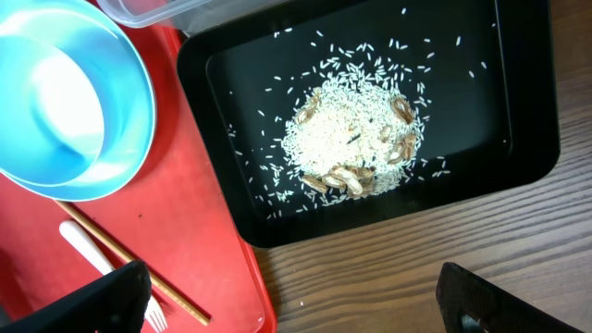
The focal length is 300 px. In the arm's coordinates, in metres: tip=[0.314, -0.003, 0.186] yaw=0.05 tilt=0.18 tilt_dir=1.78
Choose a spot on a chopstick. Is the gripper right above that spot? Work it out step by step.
Chopstick: at (87, 225)
Going straight down, the gripper lands at: (300, 152)
Offset right in the picture ~ -0.221 m
Offset up in the picture ~ -0.080 m
Picture right, in the arm's axes = (cos(yaw), sin(yaw)) = (cos(0.05), sin(0.05)) = (0.999, 0.050)
Picture up, in the arm's axes = (-sin(yaw), cos(yaw)) = (-0.050, 0.999)
Move = offset right * picture right + offset up * picture up = -0.221 * (0.999, 0.050) + (-0.080) * (-0.050, 0.999) = (-0.217, -0.091) m
Target = tip + move = (0.314, -0.003) + (-0.217, -0.091) = (0.097, -0.094) m
Distance to move = sqrt((-0.217)**2 + (-0.091)**2) = 0.235 m
Lined up (within 0.02 m)? 0.235 >= 0.02, so no
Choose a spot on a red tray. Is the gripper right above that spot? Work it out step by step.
Red tray: at (165, 216)
Going straight down, the gripper lands at: (300, 152)
Offset right in the picture ~ -0.139 m
Offset up in the picture ~ -0.070 m
Picture right, in the arm's axes = (cos(yaw), sin(yaw)) = (cos(0.05), sin(0.05)) = (0.999, 0.050)
Picture up, in the arm's axes = (-sin(yaw), cos(yaw)) = (-0.050, 0.999)
Move = offset right * picture right + offset up * picture up = -0.139 * (0.999, 0.050) + (-0.070) * (-0.050, 0.999) = (-0.135, -0.077) m
Target = tip + move = (0.314, -0.003) + (-0.135, -0.077) = (0.179, -0.080) m
Distance to move = sqrt((-0.135)**2 + (-0.077)**2) = 0.155 m
Lined up (within 0.02 m)? 0.155 >= 0.02, so no
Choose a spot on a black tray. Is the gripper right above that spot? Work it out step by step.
Black tray: at (492, 129)
Going straight down, the gripper lands at: (300, 152)
Offset right in the picture ~ 0.173 m
Offset up in the picture ~ 0.023 m
Picture right, in the arm's axes = (cos(yaw), sin(yaw)) = (cos(0.05), sin(0.05)) = (0.999, 0.050)
Picture up, in the arm's axes = (-sin(yaw), cos(yaw)) = (-0.050, 0.999)
Move = offset right * picture right + offset up * picture up = 0.173 * (0.999, 0.050) + 0.023 * (-0.050, 0.999) = (0.172, 0.032) m
Target = tip + move = (0.314, -0.003) + (0.172, 0.032) = (0.486, 0.029) m
Distance to move = sqrt(0.172**2 + 0.032**2) = 0.175 m
Lined up (within 0.02 m)? 0.175 >= 0.02, so no
